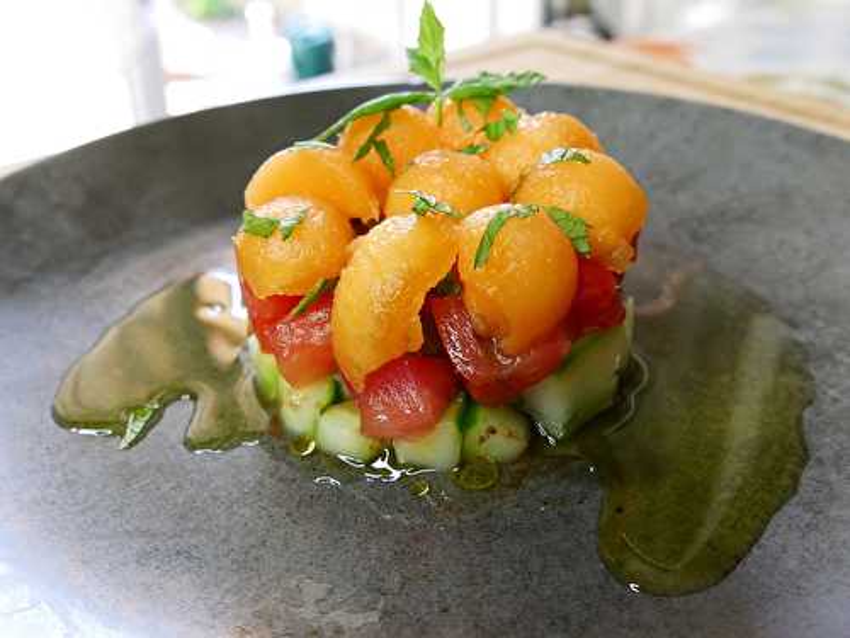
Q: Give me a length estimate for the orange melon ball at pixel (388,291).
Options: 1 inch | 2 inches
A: 1 inch
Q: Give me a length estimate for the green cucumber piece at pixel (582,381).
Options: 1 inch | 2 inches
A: 1 inch
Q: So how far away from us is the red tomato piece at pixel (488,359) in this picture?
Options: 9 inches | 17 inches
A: 9 inches
